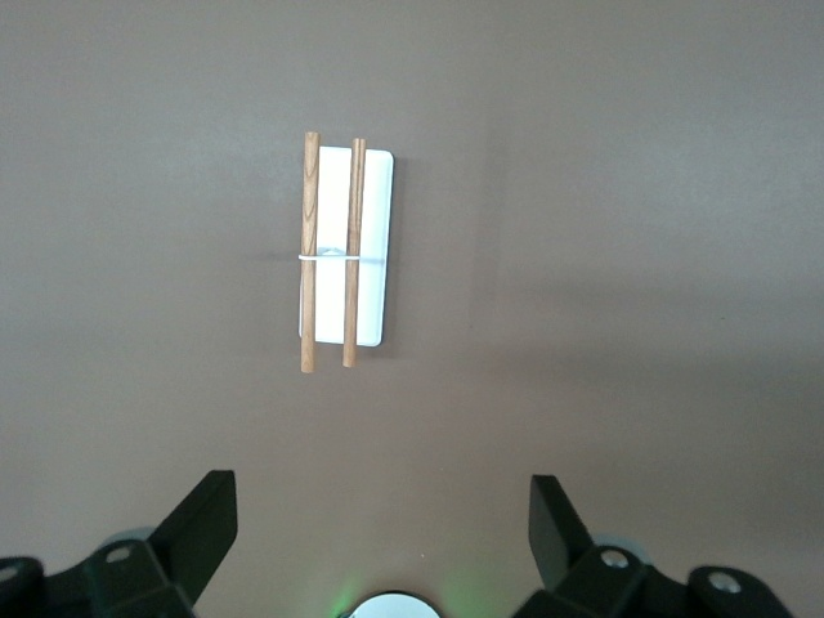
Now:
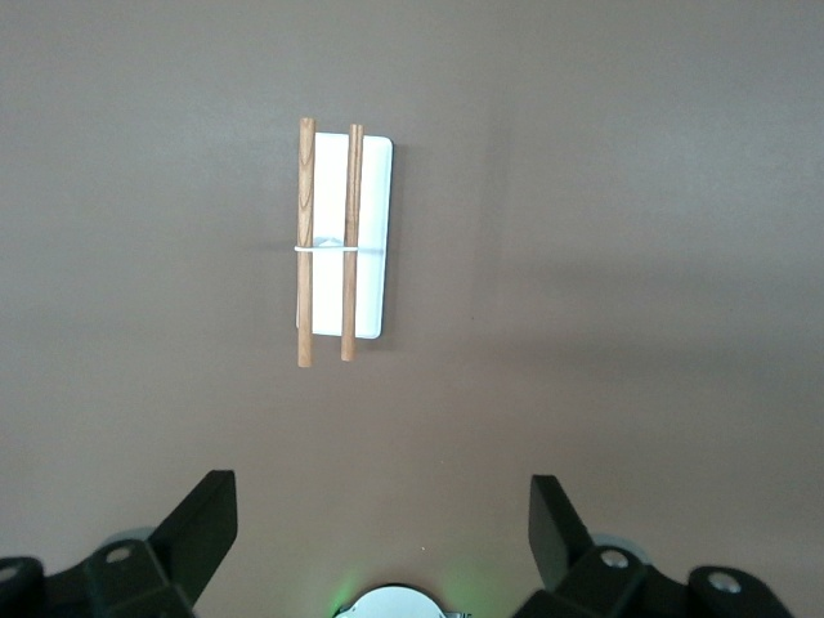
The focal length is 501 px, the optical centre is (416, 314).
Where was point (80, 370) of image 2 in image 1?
[86, 376]
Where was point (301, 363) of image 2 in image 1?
[304, 369]
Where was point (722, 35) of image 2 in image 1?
[710, 55]
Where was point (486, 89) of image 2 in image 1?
[483, 105]
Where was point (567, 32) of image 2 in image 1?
[561, 51]
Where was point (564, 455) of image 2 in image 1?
[561, 461]
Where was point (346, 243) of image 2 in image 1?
[349, 253]
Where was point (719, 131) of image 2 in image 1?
[708, 146]
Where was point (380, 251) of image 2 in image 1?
[381, 261]
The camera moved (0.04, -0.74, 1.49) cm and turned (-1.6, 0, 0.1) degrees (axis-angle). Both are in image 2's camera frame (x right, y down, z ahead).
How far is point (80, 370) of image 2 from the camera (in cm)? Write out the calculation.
In image 1: (86, 376)
Lens distortion: small
Corrected for the turn = (86, 376) rotated by (1.6, 0, -0.1) degrees = (87, 362)
Shift in y = 362 − 370 = -8 px, too small to triangulate
Depth ≈ 65.9 cm
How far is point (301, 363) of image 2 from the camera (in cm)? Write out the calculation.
In image 1: (304, 369)
Lens distortion: small
Corrected for the turn = (304, 369) rotated by (1.6, 0, -0.1) degrees = (304, 355)
Shift in y = 355 − 363 = -8 px, too small to triangulate
Depth ≈ 50.7 cm
